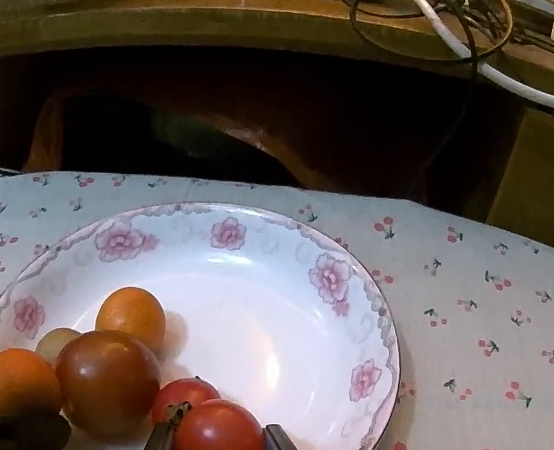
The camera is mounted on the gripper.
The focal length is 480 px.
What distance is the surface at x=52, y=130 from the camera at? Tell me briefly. The distance between the lens and the surface at x=52, y=130 is 375mm.
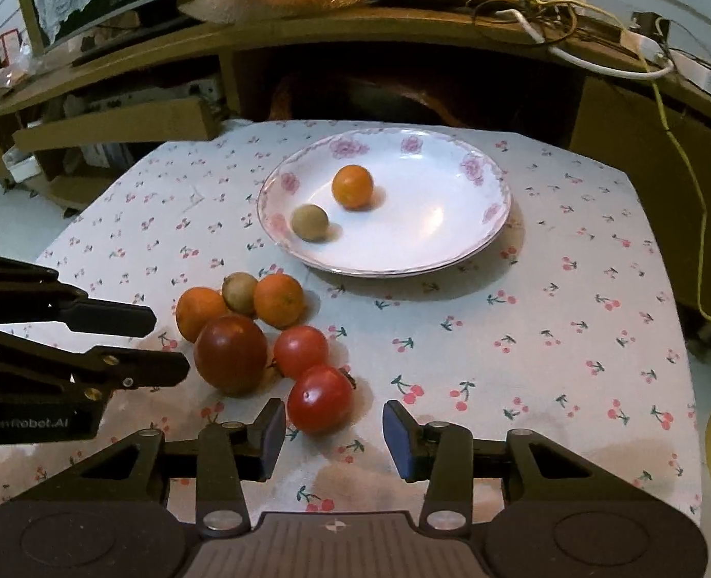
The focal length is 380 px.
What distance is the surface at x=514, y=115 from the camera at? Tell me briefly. The distance between the lens and the surface at x=514, y=115 is 420mm.
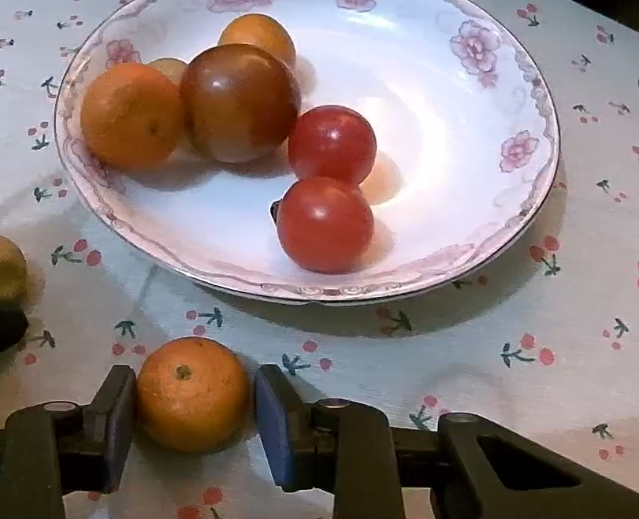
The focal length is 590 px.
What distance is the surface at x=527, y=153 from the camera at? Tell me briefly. The distance between the lens and the surface at x=527, y=153 is 197mm.
